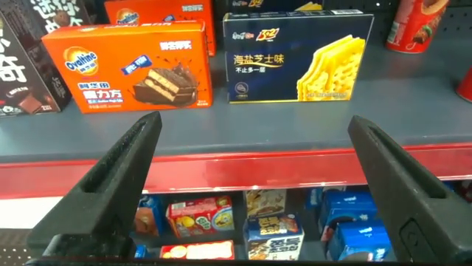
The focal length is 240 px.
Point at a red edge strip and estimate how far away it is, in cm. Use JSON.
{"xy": [231, 171], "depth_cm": 25.6}
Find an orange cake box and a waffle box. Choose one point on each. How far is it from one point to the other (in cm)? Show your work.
Orange cake box: pixel (133, 66), depth ≈ 27.4 cm
Waffle box: pixel (290, 66), depth ≈ 28.9 cm
Offset in the image plane ≈ 18.3 cm
Depth offset = 28.9 - 27.4 = 1.5 cm
Total distance = sqrt(offset in the image plane^2 + depth offset^2) = sqrt(18.3^2 + 1.5^2) = 18.4 cm
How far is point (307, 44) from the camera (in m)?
0.273
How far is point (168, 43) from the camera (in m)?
0.258
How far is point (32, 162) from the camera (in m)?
0.265
